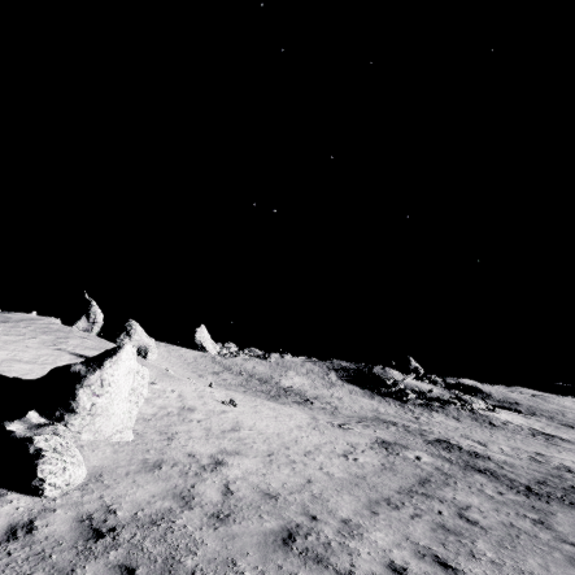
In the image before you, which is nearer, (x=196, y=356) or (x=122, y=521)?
(x=122, y=521)

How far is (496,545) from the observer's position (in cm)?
821

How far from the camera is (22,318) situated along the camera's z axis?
2115 centimetres

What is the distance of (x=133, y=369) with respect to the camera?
11.1 metres

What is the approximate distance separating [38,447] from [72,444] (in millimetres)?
829

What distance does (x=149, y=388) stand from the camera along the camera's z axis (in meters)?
17.0

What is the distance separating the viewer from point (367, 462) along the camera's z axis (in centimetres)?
1469

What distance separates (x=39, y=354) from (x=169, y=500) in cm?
1058

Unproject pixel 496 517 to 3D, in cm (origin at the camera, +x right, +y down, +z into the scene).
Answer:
(534, 594, 1032)

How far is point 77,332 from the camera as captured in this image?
21.9 m

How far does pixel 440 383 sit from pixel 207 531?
5265 centimetres

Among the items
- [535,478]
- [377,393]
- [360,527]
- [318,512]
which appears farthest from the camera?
[377,393]

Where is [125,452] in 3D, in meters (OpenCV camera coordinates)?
(-4.01, 4.18, 10.35)

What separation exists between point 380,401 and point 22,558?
39.0 m

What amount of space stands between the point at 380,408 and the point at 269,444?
83.6ft

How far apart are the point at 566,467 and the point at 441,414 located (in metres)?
19.1

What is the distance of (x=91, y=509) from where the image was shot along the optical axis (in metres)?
7.25

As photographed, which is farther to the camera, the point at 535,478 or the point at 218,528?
the point at 535,478

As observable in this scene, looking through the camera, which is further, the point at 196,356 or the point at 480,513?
the point at 196,356

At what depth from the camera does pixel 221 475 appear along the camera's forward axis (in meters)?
10.2

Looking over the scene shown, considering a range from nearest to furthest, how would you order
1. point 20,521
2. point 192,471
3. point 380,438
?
point 20,521, point 192,471, point 380,438

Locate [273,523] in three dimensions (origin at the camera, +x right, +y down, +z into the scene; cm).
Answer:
(-26, 453, 778)

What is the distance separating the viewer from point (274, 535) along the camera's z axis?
7.23 meters
